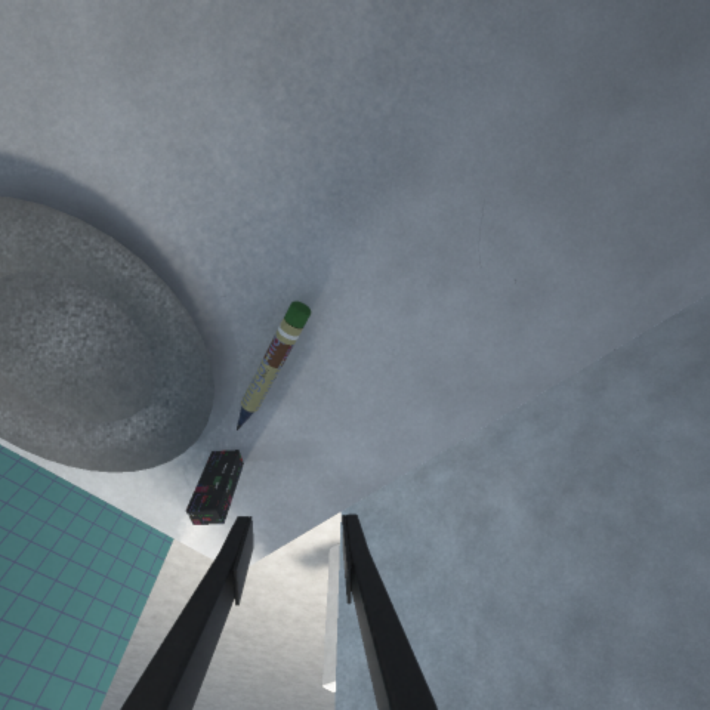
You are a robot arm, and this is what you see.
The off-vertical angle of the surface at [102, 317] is 90 degrees.
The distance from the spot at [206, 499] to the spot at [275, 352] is 5.8 inches.
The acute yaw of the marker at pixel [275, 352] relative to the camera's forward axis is 30 degrees.
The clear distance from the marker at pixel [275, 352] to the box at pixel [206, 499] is 1.4 inches.
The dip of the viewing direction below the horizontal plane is 59 degrees.
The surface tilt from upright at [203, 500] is 0 degrees.
